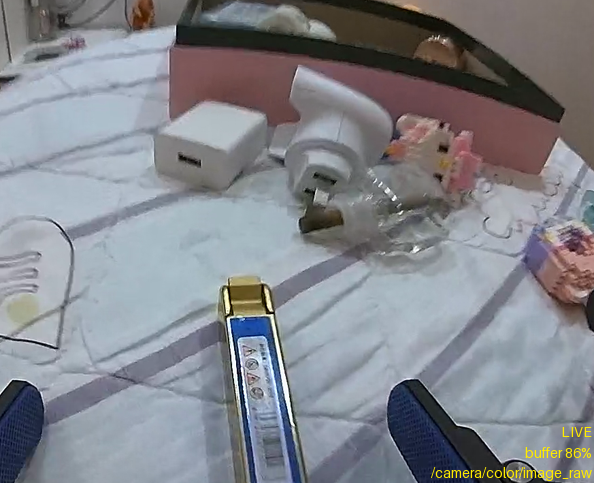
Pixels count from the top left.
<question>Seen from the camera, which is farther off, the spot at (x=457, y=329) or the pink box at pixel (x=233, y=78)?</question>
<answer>the pink box at pixel (x=233, y=78)</answer>
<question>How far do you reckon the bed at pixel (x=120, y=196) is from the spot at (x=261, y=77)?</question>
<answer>0.109 m</answer>
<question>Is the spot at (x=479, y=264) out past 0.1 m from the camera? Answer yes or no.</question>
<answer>yes</answer>
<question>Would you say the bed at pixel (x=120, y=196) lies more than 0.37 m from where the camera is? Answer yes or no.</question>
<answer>no</answer>
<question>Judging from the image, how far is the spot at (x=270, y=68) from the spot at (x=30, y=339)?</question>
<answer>0.187 m</answer>
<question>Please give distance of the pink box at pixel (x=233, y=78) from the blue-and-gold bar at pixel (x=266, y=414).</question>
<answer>0.189 m</answer>
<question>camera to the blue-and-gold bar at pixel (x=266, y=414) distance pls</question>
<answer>0.101 m</answer>
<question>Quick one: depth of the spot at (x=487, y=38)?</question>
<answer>1.329 m</answer>
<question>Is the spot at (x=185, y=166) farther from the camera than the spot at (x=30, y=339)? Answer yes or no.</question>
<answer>yes</answer>
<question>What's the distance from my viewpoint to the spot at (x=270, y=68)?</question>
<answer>0.225 m</answer>
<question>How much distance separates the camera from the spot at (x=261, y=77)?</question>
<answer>0.229 m</answer>
